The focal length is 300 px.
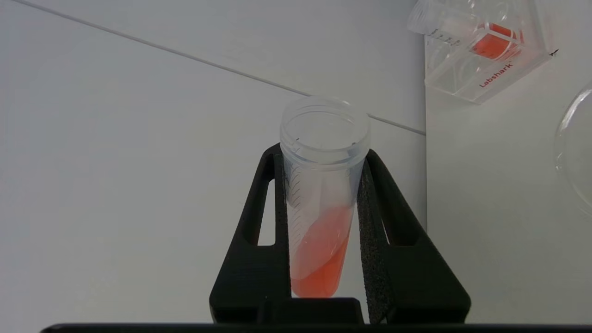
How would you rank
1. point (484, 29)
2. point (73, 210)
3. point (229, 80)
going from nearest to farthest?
point (484, 29), point (73, 210), point (229, 80)

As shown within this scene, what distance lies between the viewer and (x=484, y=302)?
0.288 metres

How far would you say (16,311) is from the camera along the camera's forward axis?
26.3cm

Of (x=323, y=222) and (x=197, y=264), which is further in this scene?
(x=197, y=264)

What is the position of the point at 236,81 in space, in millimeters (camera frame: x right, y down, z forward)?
(-76, -111, 399)

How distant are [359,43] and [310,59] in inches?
3.75

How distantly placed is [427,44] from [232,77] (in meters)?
0.247

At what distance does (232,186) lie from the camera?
1.145 feet

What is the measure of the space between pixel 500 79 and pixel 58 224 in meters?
0.471

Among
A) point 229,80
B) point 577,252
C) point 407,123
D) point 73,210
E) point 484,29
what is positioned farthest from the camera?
point 407,123

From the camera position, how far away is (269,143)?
1.245 ft

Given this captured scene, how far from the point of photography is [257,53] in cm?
42.2

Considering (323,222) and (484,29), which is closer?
(323,222)

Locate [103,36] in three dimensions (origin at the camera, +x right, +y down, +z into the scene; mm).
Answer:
(-240, -161, 374)

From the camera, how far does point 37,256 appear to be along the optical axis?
0.282m

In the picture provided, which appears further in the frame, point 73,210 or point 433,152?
point 433,152

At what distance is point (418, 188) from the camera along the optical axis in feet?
1.368

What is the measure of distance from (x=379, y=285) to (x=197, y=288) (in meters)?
0.270

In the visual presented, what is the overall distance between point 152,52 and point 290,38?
0.634 ft

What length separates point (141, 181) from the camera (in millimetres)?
329

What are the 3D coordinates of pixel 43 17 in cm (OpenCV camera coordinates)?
(-30.7, -18.0, 36.4)

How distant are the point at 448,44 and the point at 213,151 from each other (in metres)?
0.283

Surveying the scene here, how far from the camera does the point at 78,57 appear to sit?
0.359 m
